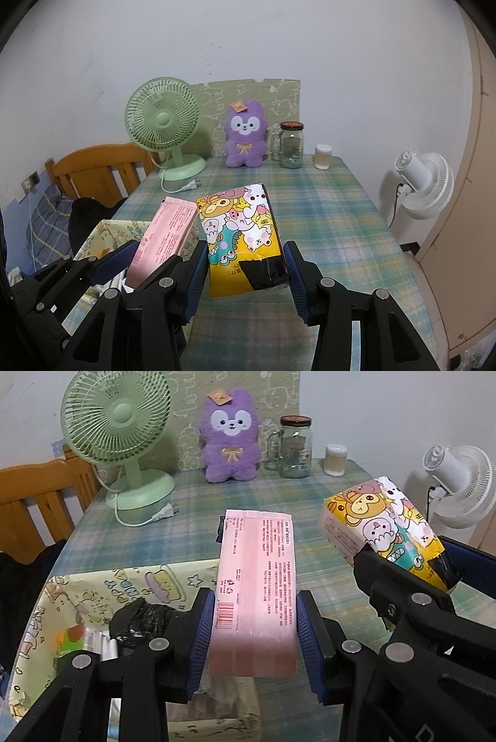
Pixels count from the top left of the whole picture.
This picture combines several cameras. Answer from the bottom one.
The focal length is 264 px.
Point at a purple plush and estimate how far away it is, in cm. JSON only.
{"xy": [230, 437], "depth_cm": 56.1}
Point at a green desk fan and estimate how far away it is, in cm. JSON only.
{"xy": [119, 430], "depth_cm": 39.5}
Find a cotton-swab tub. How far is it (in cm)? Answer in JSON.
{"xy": [336, 460], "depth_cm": 61.2}
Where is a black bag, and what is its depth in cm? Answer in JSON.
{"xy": [141, 620], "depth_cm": 22.6}
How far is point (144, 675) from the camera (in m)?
0.061
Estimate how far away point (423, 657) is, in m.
0.044
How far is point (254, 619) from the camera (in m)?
0.115
